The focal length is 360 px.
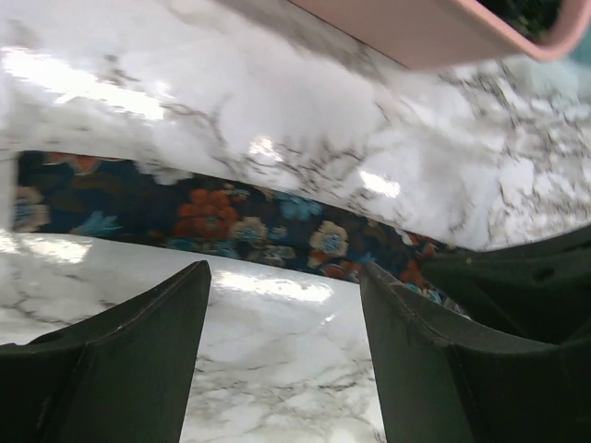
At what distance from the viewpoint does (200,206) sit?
187mm

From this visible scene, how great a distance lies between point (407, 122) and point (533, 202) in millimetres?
150

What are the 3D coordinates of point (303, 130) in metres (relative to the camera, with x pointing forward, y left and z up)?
(0.210, -0.003, 0.055)

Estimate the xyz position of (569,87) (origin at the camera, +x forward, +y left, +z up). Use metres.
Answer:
(0.293, -0.222, 0.114)

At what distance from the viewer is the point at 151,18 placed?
17.0 centimetres

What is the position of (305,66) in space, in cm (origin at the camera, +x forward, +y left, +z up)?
(20.4, -0.4, 9.0)

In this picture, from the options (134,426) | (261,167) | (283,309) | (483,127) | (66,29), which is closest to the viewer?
(134,426)

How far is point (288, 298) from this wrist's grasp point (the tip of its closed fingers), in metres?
0.08

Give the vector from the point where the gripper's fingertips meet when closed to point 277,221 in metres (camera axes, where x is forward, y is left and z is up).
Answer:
(0.053, 0.005, 0.021)

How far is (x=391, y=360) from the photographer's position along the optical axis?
0.10 meters

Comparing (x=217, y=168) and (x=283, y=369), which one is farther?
(x=283, y=369)

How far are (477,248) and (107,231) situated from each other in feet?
0.86

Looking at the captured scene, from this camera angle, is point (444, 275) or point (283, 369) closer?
point (444, 275)

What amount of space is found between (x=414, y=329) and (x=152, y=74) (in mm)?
166

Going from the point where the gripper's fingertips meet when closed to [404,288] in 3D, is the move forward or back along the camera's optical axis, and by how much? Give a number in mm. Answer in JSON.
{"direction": "back", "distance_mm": 38}

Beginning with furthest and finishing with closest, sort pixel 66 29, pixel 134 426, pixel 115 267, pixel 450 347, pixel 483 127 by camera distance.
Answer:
pixel 483 127 > pixel 115 267 > pixel 66 29 > pixel 134 426 > pixel 450 347

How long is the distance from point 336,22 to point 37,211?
0.18m

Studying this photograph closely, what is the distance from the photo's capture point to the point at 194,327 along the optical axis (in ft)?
0.43

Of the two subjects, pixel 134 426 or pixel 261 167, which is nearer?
pixel 134 426

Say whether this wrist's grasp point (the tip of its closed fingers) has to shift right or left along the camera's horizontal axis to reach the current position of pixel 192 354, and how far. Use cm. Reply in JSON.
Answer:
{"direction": "left", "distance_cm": 3.1}

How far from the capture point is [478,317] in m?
0.21

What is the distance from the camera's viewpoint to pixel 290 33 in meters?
0.20

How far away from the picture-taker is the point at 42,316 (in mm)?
176

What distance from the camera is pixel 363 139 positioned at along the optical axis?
0.23 metres

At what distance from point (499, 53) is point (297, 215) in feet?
0.42

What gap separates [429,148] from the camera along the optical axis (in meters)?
0.25

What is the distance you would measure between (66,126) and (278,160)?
10.5cm
